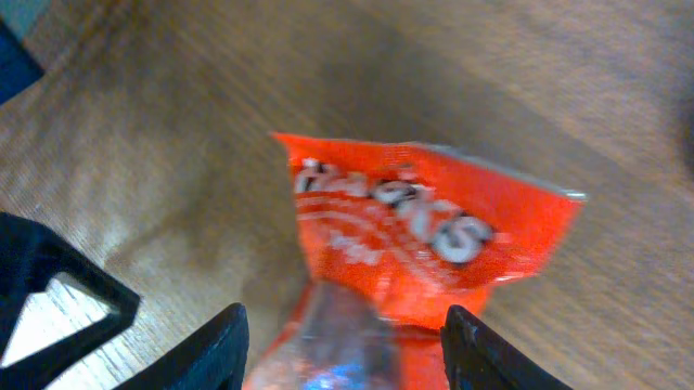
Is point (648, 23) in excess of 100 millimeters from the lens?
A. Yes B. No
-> A.
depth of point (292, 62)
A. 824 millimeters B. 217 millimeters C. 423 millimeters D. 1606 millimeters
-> B.
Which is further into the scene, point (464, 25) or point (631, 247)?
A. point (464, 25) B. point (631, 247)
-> A.
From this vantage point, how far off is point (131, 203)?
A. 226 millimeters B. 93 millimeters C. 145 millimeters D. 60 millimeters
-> A.
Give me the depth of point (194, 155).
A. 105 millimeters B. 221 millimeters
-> B.
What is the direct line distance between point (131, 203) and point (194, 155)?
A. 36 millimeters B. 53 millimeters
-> B.
